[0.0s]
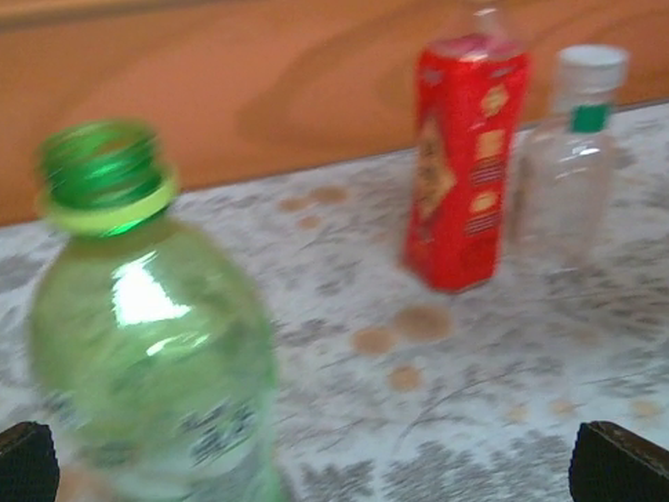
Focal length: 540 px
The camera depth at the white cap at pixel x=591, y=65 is 34.3cm.
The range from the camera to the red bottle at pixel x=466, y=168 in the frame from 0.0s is 35.4cm.
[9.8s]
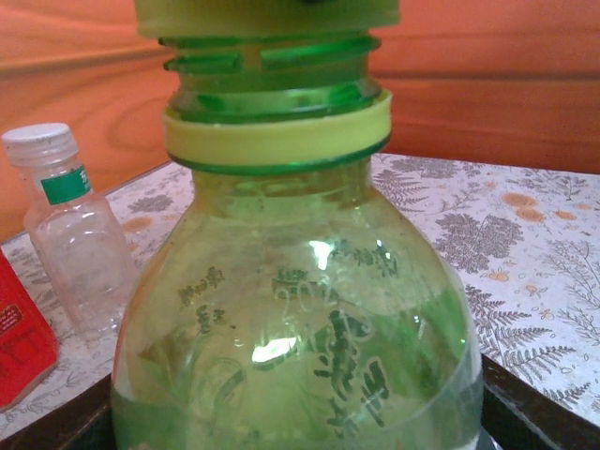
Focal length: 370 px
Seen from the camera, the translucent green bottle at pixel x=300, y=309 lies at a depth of 6.5cm.
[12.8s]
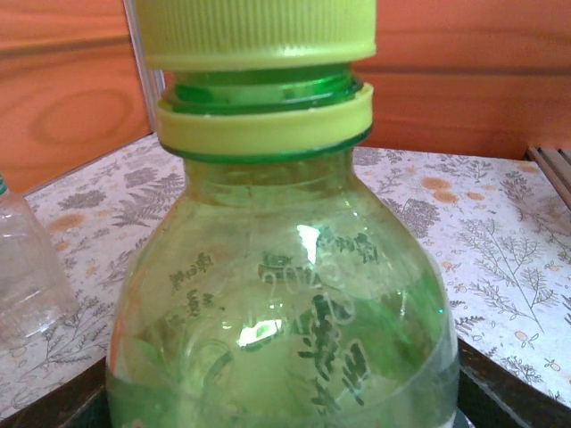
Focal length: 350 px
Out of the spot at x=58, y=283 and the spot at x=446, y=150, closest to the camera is the spot at x=58, y=283.
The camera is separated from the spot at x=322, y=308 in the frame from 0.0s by 40.4cm.
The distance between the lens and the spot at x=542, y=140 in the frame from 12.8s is 57.4cm.
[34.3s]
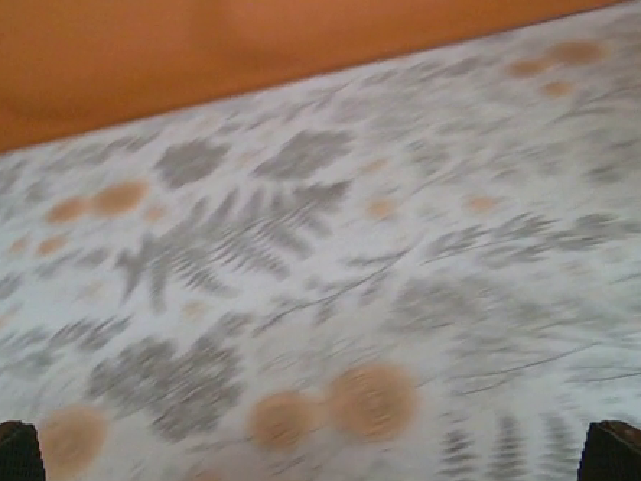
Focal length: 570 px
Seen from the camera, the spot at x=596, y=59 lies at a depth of 42.2cm.
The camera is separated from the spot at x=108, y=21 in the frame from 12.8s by 63.7cm.
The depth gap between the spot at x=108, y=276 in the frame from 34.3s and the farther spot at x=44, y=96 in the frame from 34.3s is 16.9cm.
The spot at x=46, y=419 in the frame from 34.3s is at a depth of 27.2cm.
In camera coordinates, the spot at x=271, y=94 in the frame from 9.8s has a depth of 6.3cm.
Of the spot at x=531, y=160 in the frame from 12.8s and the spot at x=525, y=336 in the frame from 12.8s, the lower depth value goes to the spot at x=525, y=336 in the frame from 12.8s.
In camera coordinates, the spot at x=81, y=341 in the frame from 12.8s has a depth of 26.8cm.
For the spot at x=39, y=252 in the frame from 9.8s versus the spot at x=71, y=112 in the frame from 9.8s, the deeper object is the spot at x=71, y=112 in the frame from 9.8s.
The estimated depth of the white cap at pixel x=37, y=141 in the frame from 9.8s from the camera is 22.9cm.
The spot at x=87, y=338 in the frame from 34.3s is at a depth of 30.8cm.
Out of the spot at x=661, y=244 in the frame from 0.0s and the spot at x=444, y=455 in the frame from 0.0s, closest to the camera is the spot at x=444, y=455 in the frame from 0.0s.
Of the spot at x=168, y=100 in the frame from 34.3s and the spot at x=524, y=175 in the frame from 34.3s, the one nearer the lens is the spot at x=524, y=175 in the frame from 34.3s.
